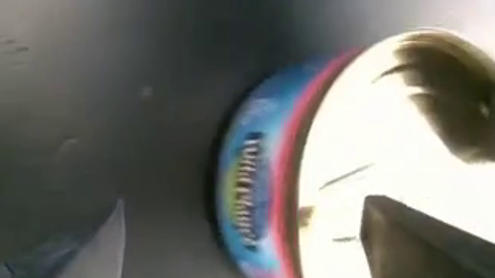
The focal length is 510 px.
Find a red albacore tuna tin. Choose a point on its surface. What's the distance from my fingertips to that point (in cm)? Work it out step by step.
Where the fingertips would meet: at (252, 219), depth ≈ 10.9 cm
Red albacore tuna tin: at (358, 127), depth ≈ 13.3 cm
Forward = object depth − fingertip depth = 13.3 − 10.9 = 2.4 cm
Right of the fingertips ≈ 3.0 cm
Down from the fingertips ≈ -2.0 cm
Total distance = √(forward² + right² + down²) = √(2.4² + 3.0² + (-2.0)²) = 4.3 cm
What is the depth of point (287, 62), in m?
0.16
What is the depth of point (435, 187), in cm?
14.4
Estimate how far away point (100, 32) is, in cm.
13.7
